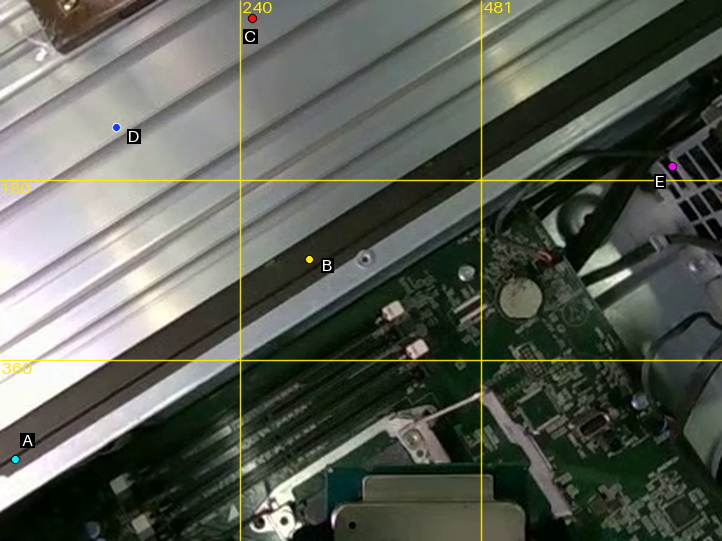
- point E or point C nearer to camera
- point E
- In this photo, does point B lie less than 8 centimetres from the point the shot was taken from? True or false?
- false
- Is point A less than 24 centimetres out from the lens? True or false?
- true
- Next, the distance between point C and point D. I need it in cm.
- 9.6 centimetres
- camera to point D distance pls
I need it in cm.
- 37.9 centimetres
